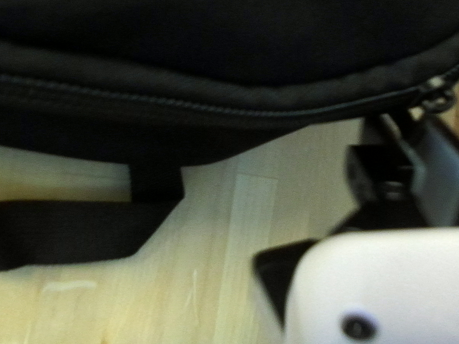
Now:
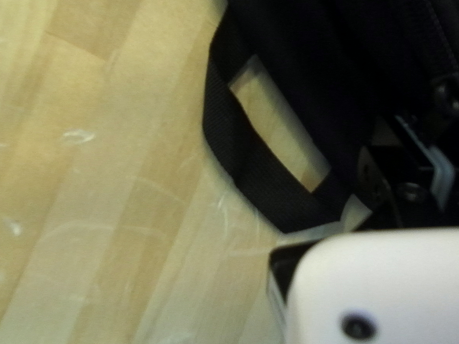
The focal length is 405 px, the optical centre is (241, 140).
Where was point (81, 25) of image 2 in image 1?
out of view
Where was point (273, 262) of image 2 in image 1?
on the gripper
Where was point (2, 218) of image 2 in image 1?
out of view
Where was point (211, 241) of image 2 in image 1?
out of view
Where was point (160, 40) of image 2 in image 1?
out of view
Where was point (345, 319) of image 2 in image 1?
on the gripper
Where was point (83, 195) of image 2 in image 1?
out of view
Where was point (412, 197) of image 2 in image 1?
on the gripper
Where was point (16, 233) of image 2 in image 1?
out of view
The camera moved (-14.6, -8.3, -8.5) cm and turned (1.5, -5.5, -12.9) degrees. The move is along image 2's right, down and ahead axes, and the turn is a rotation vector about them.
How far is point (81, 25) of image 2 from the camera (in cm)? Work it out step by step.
In image 1: out of view, so can't triangulate
Estimated depth ≈ 16.6 cm
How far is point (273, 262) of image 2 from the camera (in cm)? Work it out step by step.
In image 1: it moves with the camera, so can't triangulate
Estimated depth ≈ 10.8 cm
